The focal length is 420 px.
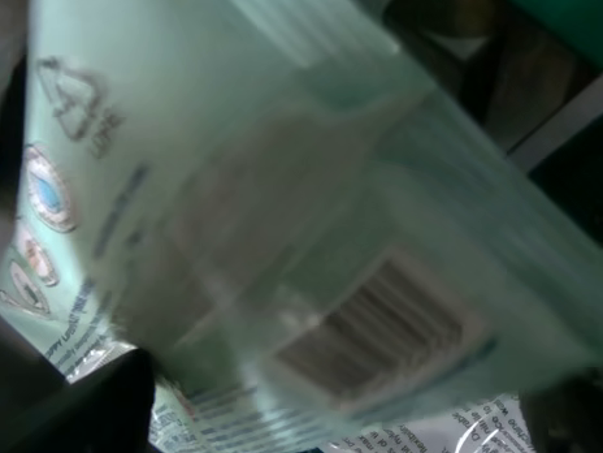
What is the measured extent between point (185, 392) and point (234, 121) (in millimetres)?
65

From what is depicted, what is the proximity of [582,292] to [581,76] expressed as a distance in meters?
0.032

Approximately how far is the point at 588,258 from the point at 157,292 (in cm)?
7.5

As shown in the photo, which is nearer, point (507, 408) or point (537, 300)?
point (537, 300)

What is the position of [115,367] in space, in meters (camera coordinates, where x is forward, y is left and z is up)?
(0.085, 0.036, -0.027)

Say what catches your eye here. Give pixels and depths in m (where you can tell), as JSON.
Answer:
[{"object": "pale green packet", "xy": [276, 227], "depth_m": 0.066}, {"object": "barcode", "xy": [372, 323]}]

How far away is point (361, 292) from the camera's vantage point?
0.068 m

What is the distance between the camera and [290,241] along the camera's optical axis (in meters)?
0.067

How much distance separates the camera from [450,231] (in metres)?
0.060

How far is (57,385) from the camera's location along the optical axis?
147mm

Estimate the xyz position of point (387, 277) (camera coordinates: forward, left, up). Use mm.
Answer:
(65, -14, -8)

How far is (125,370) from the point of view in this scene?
0.087 m

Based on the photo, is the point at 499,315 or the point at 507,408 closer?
the point at 499,315

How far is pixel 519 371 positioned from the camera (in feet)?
0.233

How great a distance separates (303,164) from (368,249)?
0.016 m

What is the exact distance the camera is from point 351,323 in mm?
71

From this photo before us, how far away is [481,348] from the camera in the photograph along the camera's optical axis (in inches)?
2.71
